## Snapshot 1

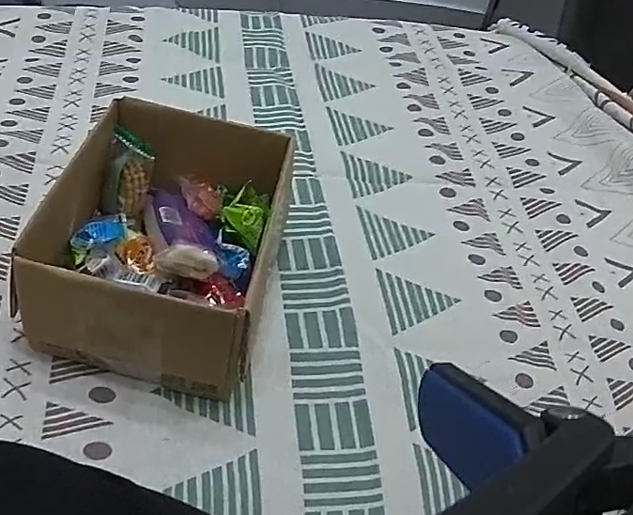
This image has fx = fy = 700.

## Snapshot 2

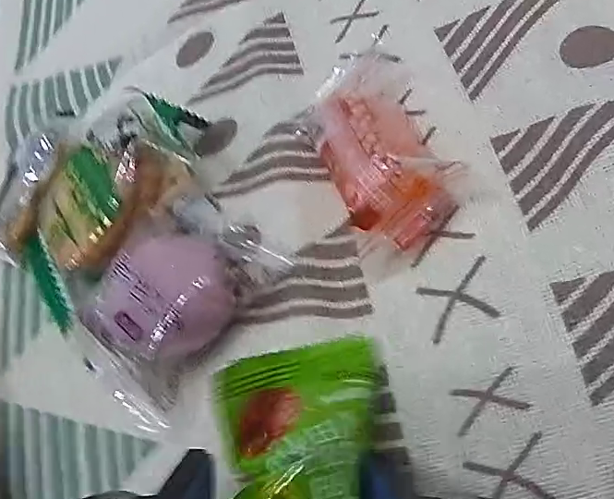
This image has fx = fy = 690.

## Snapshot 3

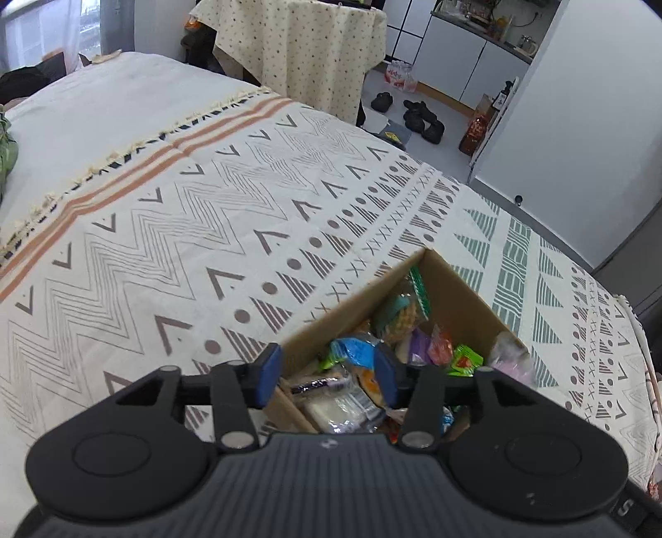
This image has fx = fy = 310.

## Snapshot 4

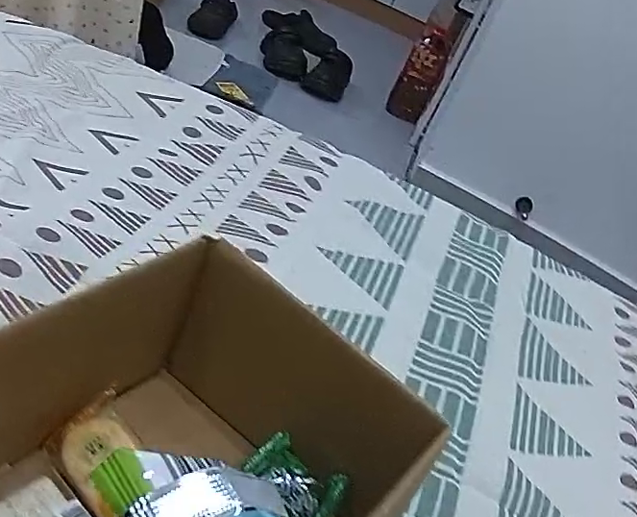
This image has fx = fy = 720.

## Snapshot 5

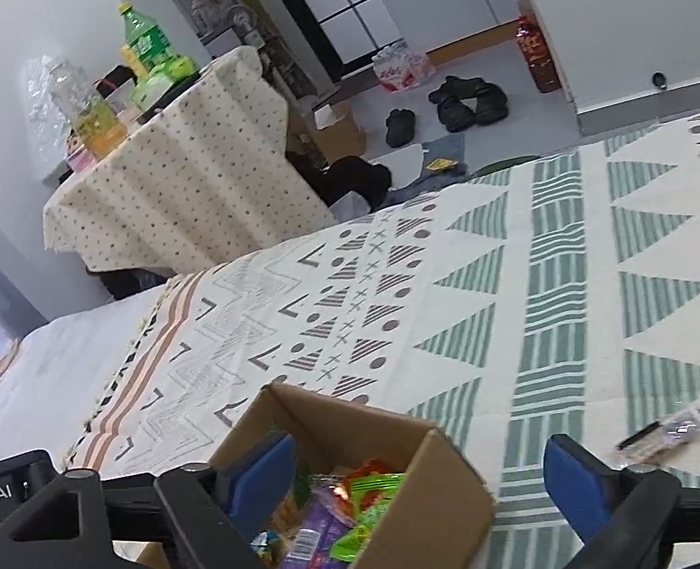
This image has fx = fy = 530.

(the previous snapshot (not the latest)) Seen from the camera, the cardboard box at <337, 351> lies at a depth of 0.33 metres.
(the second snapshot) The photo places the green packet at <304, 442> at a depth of 0.13 metres.
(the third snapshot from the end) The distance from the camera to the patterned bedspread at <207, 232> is 0.36 metres.
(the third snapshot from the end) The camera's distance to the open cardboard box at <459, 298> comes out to 0.28 metres.
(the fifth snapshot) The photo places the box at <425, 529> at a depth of 0.24 metres.
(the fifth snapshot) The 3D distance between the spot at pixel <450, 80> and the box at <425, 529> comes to 2.07 metres.
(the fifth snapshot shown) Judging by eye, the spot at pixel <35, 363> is 1.10 metres from the camera.
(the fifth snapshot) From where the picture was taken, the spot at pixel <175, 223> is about 0.98 metres away.
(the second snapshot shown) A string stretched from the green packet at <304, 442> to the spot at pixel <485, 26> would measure 0.13 metres.
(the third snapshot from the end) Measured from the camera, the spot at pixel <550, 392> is 0.33 metres away.
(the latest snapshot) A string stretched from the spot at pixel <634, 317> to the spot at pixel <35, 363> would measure 1.22 metres.
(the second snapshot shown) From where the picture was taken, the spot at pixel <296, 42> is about 0.23 metres away.
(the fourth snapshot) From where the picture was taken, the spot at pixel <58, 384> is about 0.30 metres away.
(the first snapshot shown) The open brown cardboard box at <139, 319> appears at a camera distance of 0.41 metres.
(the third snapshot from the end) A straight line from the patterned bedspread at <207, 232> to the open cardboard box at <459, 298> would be 0.30 metres long.
